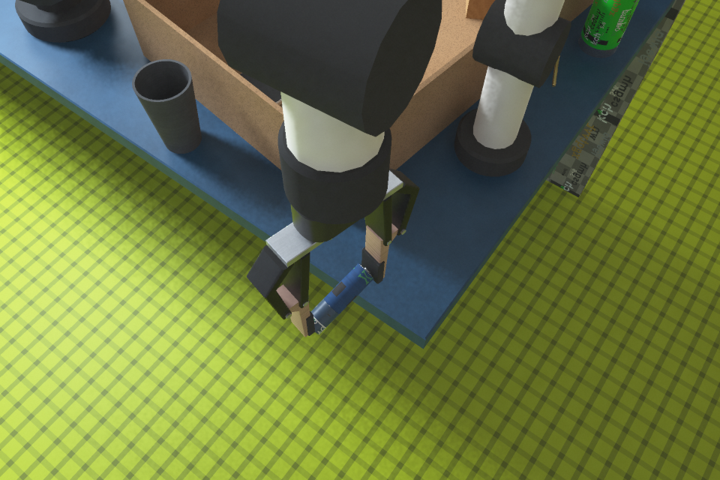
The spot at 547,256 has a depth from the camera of 57 inches.
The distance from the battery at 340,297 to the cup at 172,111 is 14 inches.
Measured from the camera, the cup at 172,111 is 29 inches away.
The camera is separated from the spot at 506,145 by 31 inches.
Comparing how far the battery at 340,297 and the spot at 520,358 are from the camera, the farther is the spot at 520,358.
